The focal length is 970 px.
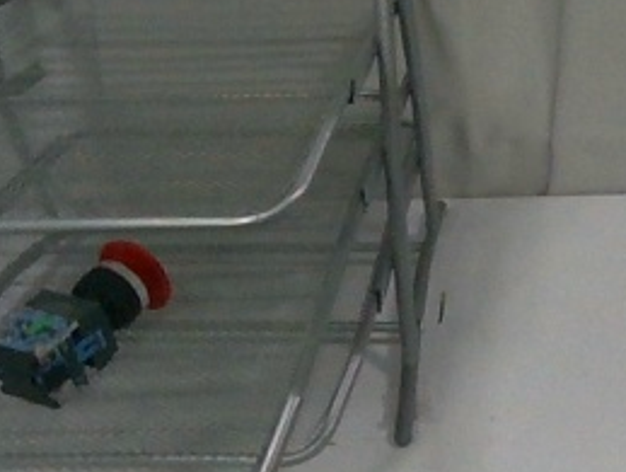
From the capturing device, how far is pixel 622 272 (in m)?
0.620

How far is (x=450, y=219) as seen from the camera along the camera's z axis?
708mm

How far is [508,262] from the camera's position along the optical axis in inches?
25.52

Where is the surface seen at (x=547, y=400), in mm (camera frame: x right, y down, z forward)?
(130, 91, 519)

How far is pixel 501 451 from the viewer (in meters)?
0.489

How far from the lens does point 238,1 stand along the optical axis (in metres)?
0.680

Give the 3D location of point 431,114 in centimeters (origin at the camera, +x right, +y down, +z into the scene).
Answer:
(8.9, -8.9, 71.4)

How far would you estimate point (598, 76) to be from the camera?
670 mm

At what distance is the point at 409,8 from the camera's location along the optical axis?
0.623m

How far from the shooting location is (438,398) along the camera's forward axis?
53.3 centimetres

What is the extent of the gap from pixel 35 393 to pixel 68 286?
0.375 feet

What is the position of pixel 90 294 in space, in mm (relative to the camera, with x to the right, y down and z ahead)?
(-128, 35, 598)

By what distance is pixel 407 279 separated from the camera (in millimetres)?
531
